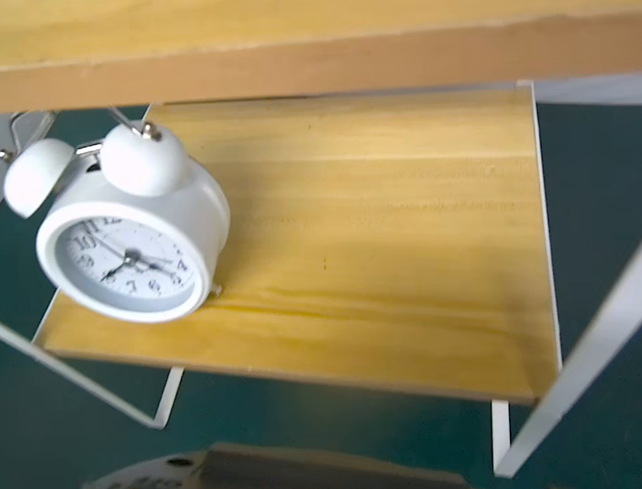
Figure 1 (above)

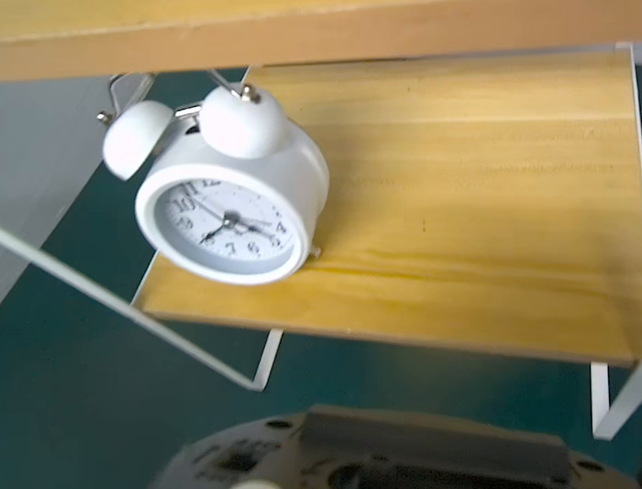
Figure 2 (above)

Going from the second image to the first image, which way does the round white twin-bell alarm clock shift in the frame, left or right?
Left
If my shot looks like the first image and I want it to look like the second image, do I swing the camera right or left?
Left
